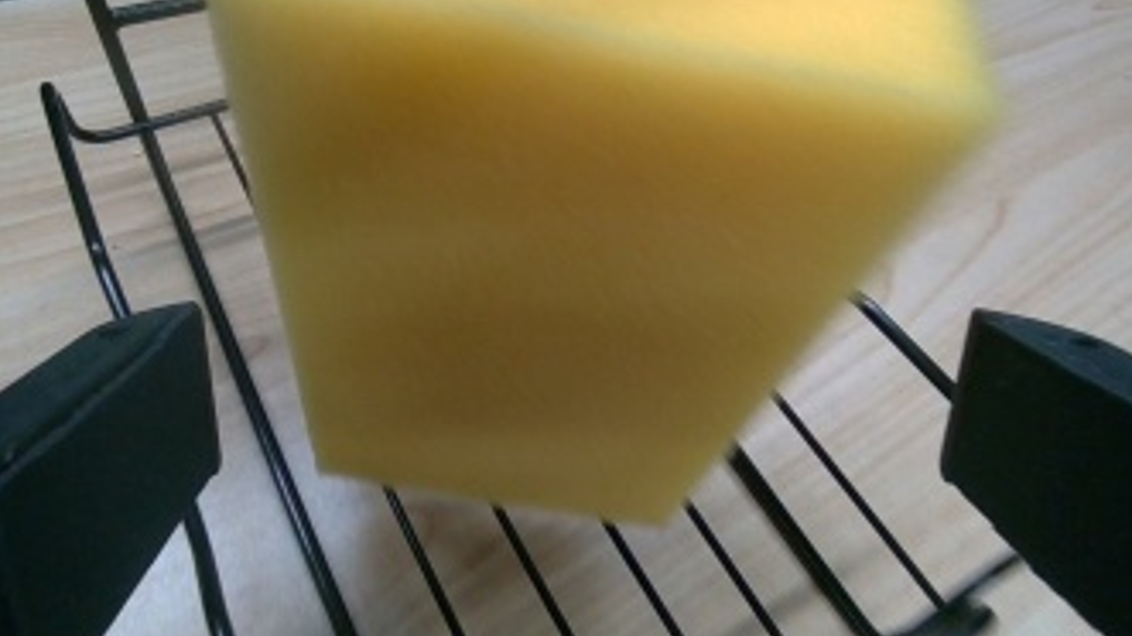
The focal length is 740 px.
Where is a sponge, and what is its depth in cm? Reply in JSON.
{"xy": [617, 94], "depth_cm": 6.1}
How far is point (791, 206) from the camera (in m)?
0.069
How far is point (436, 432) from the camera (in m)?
0.118
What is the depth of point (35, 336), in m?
0.193
